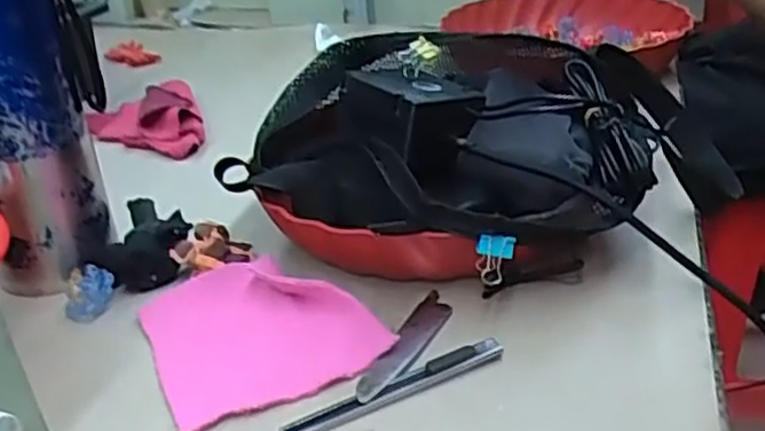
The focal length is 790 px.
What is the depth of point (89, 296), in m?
0.484
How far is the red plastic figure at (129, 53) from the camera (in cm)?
94.2
